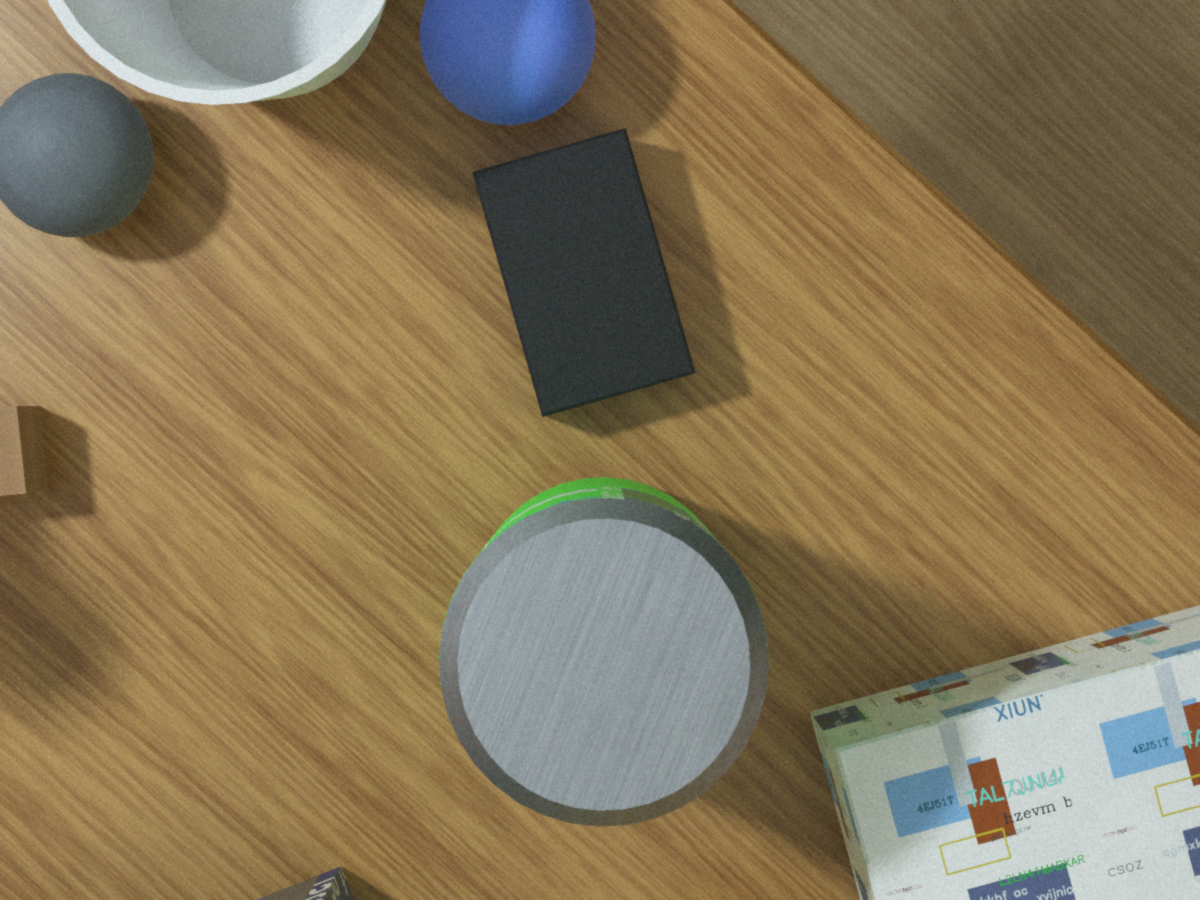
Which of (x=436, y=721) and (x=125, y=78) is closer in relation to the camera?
(x=125, y=78)

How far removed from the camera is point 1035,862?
488 mm

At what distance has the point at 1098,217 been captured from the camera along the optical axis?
1.451m

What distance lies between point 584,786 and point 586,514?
5.4 cm

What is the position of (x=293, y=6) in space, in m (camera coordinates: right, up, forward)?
(-0.077, 0.111, 0.539)

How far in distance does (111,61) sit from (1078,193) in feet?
3.539

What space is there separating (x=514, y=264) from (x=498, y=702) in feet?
0.451

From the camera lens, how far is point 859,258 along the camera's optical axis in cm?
54.5

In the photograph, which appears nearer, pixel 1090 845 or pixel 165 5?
pixel 1090 845

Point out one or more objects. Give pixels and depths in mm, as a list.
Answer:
- can (603,655): 425 mm
- box (583,272): 524 mm

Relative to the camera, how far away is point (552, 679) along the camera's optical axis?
0.425 m

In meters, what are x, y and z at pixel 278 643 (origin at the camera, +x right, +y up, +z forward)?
(-0.082, -0.049, 0.547)

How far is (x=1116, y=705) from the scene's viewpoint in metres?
0.487

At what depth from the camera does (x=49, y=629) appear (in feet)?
1.793

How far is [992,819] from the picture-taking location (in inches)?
19.20

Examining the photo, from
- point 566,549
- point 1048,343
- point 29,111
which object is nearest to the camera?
point 566,549

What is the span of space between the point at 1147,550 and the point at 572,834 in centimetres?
16.4

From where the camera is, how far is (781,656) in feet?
1.794
